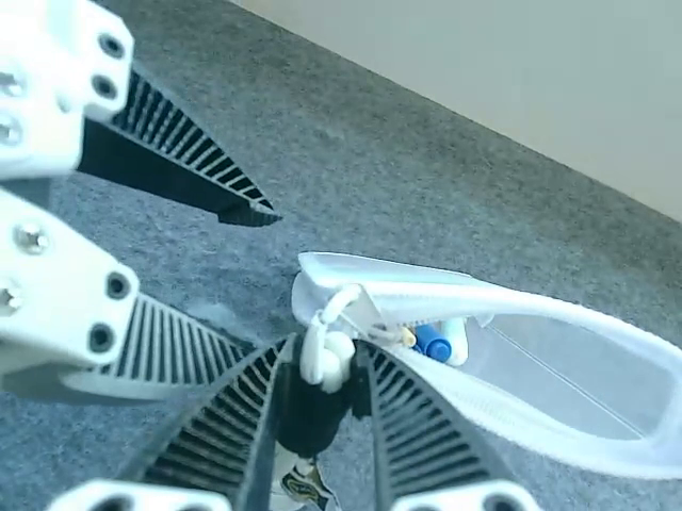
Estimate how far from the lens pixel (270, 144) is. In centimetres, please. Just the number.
39.4
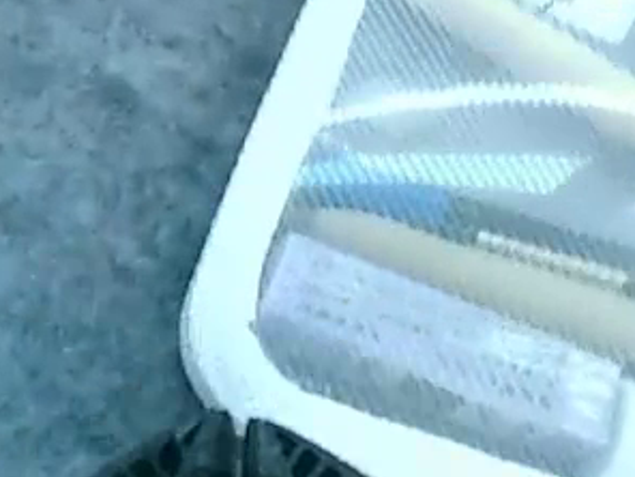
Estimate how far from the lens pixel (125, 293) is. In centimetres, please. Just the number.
16.8
